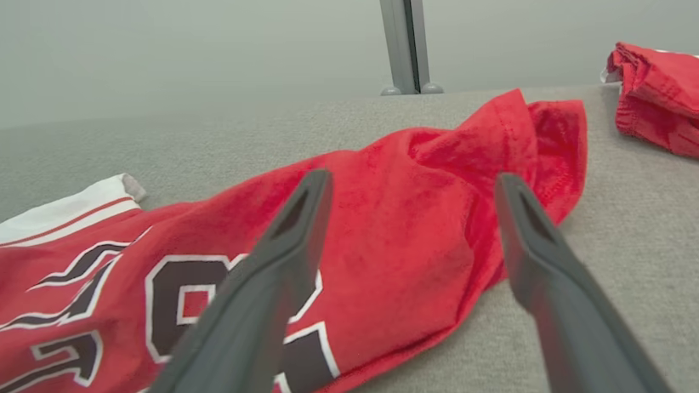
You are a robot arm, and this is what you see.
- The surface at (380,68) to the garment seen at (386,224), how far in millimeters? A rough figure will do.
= 543
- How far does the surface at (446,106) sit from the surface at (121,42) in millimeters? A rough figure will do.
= 668
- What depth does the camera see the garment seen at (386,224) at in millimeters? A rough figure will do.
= 183
